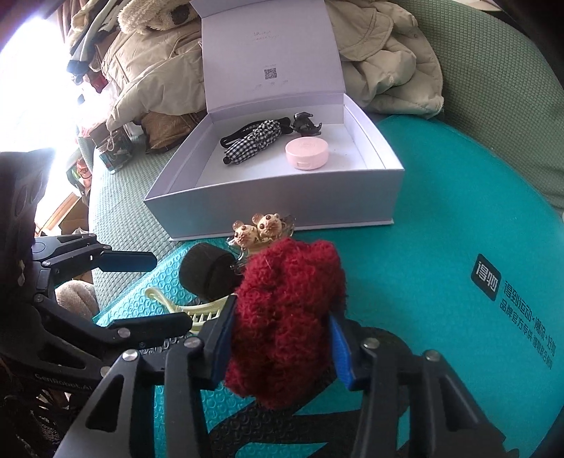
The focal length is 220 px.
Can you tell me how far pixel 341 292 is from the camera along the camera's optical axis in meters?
0.120

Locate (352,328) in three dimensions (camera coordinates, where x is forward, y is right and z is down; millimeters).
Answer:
(90, 33, 39)

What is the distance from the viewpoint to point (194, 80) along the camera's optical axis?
0.893 feet

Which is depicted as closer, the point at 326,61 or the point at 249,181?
the point at 249,181

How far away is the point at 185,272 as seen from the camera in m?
0.138

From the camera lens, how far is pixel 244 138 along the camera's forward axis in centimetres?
26.3

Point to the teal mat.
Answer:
[440, 218]

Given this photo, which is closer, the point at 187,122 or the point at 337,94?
the point at 337,94

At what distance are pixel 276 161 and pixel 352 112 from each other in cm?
12.9

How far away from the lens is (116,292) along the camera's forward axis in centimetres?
18.9

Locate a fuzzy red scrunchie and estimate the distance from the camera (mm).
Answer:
[287,317], 98 mm

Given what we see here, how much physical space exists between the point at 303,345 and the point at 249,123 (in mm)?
324

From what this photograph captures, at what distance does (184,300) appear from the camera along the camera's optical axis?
171 mm

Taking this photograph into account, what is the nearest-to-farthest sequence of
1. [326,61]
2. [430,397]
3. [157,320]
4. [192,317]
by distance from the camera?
[430,397]
[157,320]
[192,317]
[326,61]

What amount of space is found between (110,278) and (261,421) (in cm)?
22.8

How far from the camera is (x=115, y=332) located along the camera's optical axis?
0.081 m

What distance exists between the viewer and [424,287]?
14.5cm

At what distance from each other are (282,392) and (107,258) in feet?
0.529

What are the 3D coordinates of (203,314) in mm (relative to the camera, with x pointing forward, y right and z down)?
(145, -55, 52)
